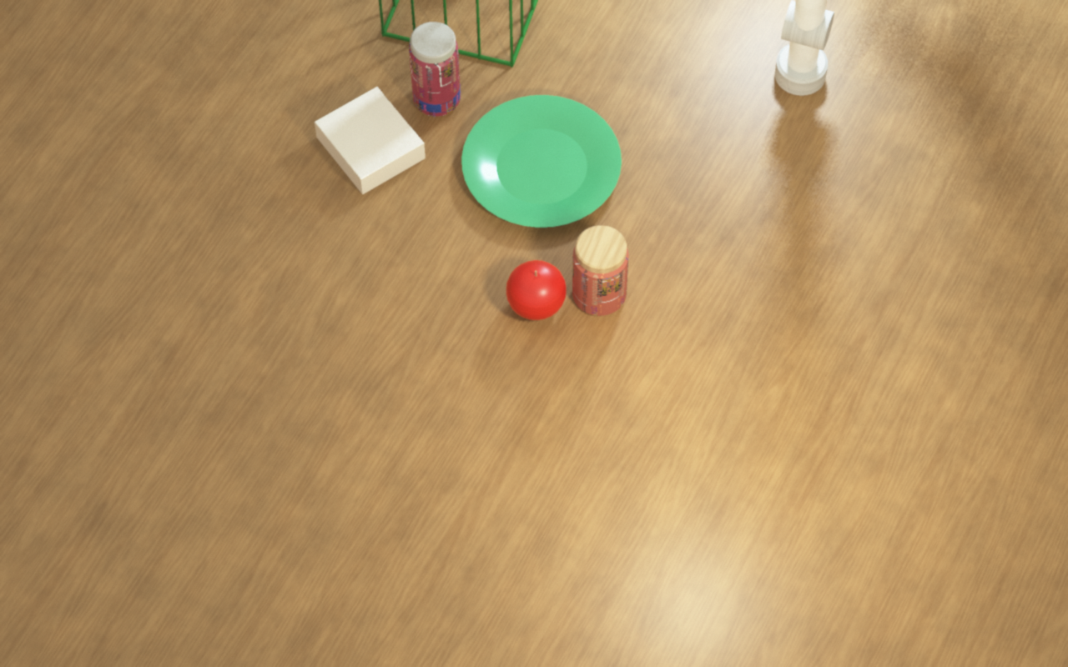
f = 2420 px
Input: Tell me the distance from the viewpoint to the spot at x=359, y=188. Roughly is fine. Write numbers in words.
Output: Three hundred fifteen centimetres.
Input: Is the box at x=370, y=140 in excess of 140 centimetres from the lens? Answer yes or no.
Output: Yes.
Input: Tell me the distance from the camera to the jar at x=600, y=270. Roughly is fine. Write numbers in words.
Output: Two hundred ninety-seven centimetres.
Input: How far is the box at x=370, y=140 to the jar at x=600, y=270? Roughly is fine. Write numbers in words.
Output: Thirty-nine centimetres.
